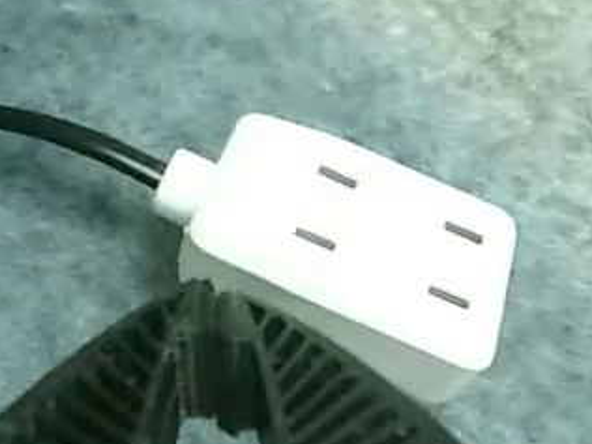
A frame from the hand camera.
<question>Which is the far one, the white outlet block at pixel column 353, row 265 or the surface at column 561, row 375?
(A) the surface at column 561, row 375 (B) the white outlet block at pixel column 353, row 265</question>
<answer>(A) the surface at column 561, row 375</answer>
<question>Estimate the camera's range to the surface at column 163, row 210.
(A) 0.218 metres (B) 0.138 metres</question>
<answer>(B) 0.138 metres</answer>
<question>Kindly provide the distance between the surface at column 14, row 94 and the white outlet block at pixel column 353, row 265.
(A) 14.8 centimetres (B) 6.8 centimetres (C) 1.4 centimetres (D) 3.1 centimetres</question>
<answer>(B) 6.8 centimetres</answer>
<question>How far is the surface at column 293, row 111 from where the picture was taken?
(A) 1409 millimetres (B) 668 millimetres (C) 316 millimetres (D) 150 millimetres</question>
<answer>(D) 150 millimetres</answer>
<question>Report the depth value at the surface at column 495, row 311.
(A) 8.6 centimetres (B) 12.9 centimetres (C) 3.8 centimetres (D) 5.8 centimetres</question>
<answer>(B) 12.9 centimetres</answer>
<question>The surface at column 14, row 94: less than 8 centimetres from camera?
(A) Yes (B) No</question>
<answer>(B) No</answer>
